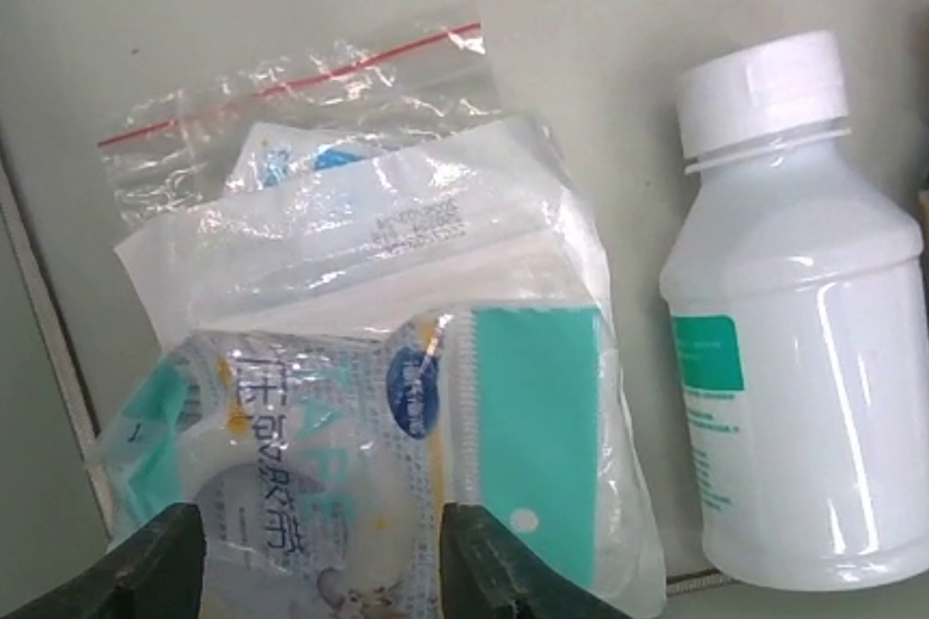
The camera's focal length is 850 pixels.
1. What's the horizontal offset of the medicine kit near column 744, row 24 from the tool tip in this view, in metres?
right: 0.089 m
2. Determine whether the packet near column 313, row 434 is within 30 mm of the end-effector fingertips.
yes
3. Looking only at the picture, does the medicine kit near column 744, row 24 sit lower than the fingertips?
no
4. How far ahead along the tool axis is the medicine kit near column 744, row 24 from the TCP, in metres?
0.093 m
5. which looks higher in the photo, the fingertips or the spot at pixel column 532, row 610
the fingertips
